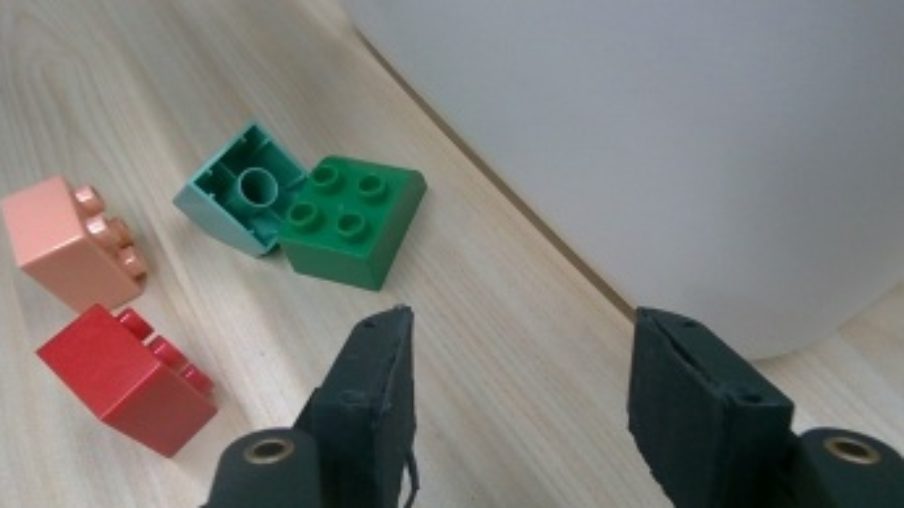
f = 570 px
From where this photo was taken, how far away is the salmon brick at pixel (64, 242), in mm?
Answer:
About 163 millimetres from the camera.
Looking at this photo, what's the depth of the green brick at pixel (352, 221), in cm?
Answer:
Close to 18 centimetres.
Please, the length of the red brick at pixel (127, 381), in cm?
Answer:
4 centimetres.
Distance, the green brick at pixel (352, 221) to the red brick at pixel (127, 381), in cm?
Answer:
That's roughly 8 centimetres.
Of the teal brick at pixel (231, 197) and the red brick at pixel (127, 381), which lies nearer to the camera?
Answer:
The red brick is closest.
